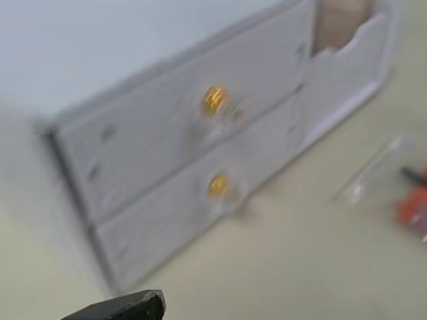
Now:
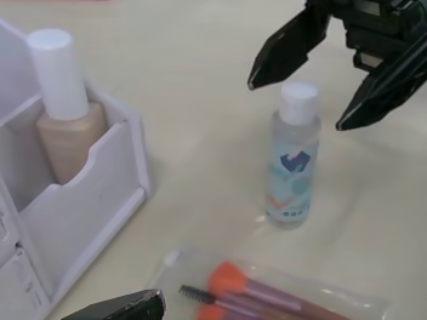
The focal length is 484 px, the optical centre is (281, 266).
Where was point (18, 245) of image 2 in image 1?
[301, 87]
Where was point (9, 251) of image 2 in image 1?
[294, 89]
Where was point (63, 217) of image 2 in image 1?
[326, 80]
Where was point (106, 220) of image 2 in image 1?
[346, 98]
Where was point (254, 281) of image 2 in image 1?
out of view
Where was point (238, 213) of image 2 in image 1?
out of view
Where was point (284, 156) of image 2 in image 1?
out of view
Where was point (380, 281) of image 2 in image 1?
out of view
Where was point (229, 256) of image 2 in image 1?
out of view
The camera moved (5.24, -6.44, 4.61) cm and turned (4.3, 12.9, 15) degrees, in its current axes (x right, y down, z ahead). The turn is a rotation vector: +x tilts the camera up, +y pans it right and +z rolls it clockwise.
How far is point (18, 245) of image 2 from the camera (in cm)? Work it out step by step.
Match in image 1: (301, 87)
Lens distortion: small
Without the rotation = (301, 87) rotated by (-4.3, -12.9, -15) degrees = (150, 138)
Parallax in x = 150 - 18 = 132 px
Pixels from centre = 150 - 281 = -131 px
Depth = (focal length × move right - pixels from centre × move ahead) / parallax = (484 × 5.24 - (-131) × 4.61) / 132 = (2536.16 - (-603.91)) / 132 = 3140.07 / 132 = 23.8 cm
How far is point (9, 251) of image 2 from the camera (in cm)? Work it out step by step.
Match in image 1: (294, 89)
Lens distortion: small
Without the rotation = (294, 89) rotated by (-4.3, -12.9, -15) degrees = (144, 141)
Parallax in x = 144 - 9 = 135 px
Pixels from centre = 144 - 281 = -137 px
Depth = (focal length × move right - pixels from centre × move ahead) / parallax = (484 × 5.24 - (-137) × 4.61) / 135 = (2536.16 - (-631.57)) / 135 = 3167.73 / 135 = 23.5 cm
